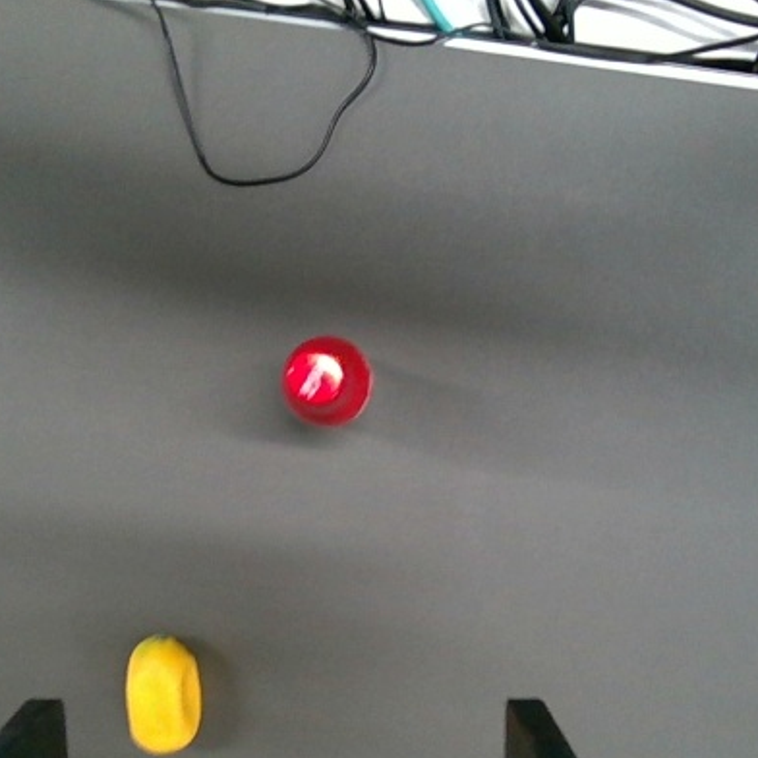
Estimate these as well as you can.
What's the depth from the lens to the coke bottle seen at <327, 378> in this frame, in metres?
Around 0.378 metres.
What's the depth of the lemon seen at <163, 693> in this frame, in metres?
Around 0.504 metres.
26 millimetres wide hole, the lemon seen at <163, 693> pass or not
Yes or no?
No
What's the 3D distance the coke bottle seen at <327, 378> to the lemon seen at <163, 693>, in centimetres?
26.2 centimetres or so.
